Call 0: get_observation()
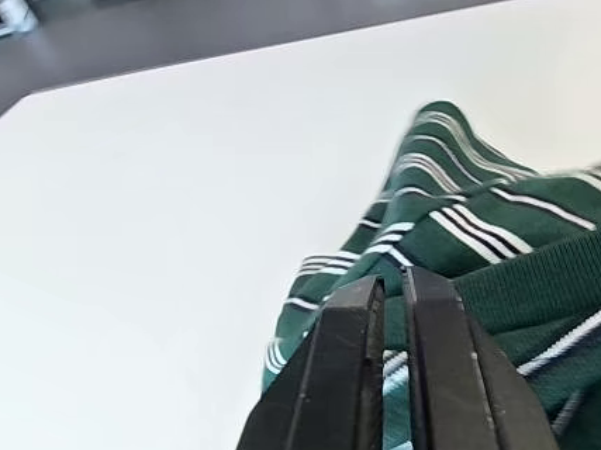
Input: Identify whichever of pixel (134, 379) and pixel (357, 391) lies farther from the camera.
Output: pixel (134, 379)
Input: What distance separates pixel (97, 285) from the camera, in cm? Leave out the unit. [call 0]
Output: 29.9
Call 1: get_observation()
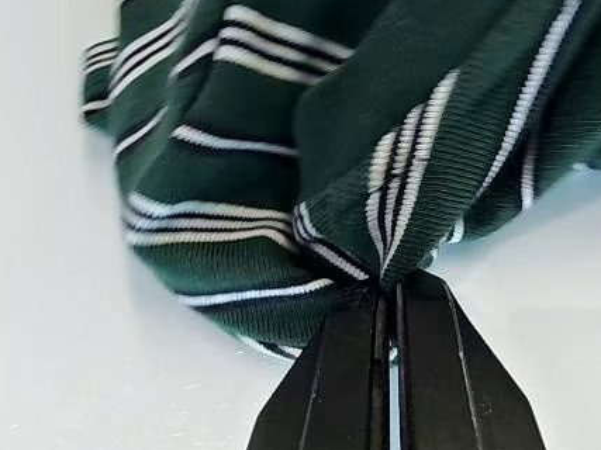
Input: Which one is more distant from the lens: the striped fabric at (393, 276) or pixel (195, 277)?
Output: pixel (195, 277)
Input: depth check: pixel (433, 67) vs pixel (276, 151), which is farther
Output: pixel (276, 151)
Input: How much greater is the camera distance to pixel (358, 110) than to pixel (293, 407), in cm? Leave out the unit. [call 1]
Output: 2.8
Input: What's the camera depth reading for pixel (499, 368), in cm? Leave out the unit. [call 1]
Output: 5.9
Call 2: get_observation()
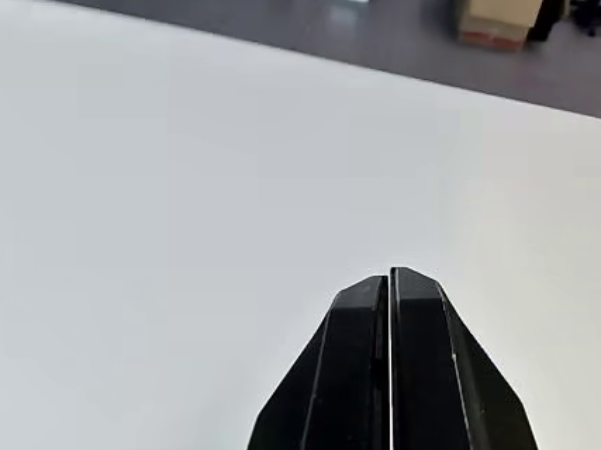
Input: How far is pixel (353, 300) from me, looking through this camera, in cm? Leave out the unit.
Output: 7.9
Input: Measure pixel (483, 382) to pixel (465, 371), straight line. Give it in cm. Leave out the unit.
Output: 0.3
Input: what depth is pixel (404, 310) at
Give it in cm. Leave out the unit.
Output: 7.1
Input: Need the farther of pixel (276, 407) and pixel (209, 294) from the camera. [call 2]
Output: pixel (209, 294)
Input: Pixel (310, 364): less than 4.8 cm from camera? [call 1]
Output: no
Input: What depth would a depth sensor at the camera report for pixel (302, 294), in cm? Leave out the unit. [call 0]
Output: 19.6
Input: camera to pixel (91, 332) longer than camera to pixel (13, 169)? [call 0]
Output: no
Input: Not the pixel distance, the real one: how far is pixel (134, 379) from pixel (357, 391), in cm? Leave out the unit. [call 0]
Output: 20.8
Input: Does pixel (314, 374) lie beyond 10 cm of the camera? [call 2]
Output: no
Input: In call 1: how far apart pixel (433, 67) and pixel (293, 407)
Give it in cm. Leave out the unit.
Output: 6.3
